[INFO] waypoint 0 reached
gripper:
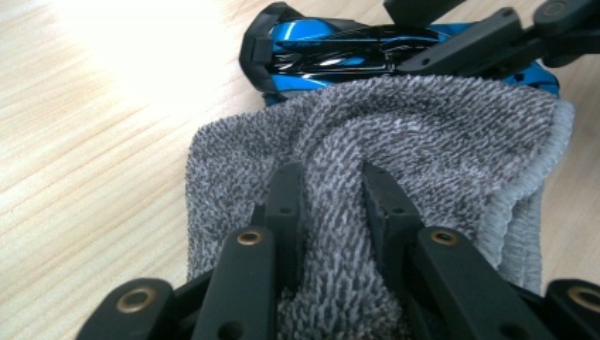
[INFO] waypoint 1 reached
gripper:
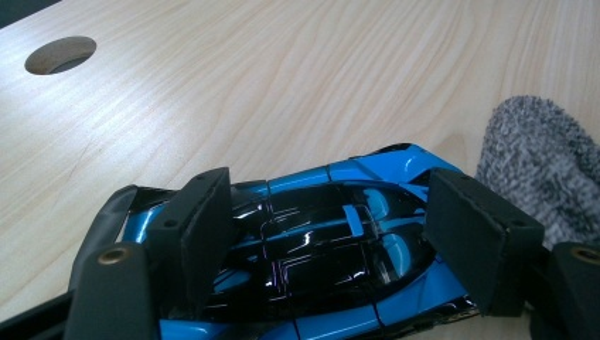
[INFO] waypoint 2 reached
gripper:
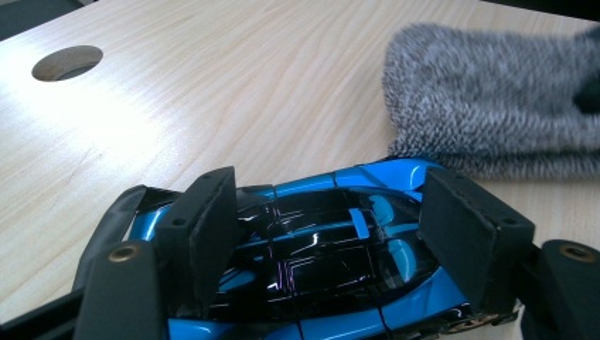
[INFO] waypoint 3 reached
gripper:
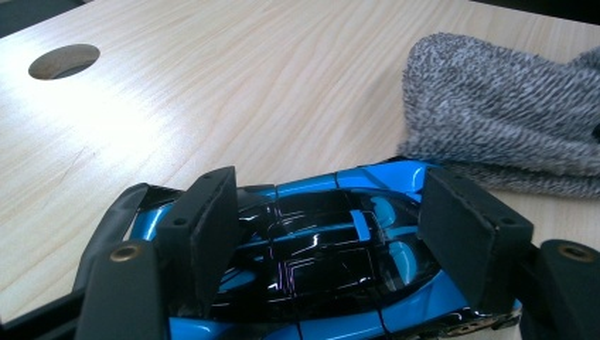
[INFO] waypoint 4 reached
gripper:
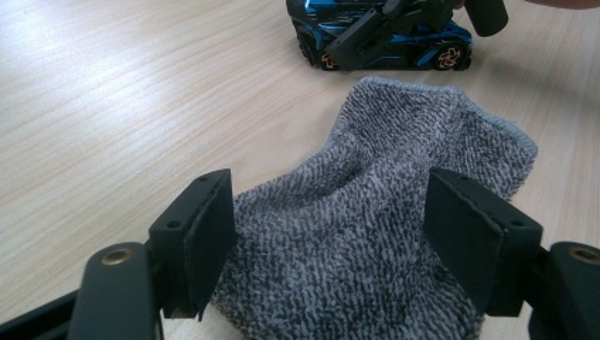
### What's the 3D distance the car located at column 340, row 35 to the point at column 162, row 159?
~5.6 inches

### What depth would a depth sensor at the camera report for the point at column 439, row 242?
~3.4 inches

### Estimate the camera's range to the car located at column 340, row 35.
~8.3 inches

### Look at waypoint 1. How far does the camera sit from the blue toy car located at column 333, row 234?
~3.5 inches

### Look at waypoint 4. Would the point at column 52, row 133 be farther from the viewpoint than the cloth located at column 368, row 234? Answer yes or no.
yes

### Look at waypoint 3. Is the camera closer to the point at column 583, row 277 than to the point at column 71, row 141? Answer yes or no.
yes

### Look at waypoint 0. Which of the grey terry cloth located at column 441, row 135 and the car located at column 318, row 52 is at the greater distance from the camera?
the car

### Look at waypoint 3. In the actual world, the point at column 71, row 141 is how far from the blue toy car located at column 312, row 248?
~6.8 inches

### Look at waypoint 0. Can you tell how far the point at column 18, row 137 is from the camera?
~6.0 inches

